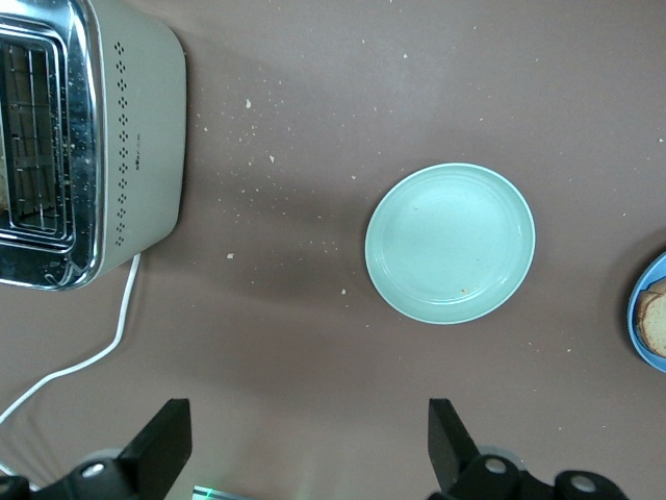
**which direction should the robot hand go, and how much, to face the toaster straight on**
16 cm to the left; 18 cm up

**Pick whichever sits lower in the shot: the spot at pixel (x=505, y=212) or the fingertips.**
The fingertips

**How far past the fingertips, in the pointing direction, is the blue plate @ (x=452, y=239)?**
33 cm

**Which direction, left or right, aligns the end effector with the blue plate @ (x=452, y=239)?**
Right

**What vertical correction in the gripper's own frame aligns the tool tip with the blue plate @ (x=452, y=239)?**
5 cm up

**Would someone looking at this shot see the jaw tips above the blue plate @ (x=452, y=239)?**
No

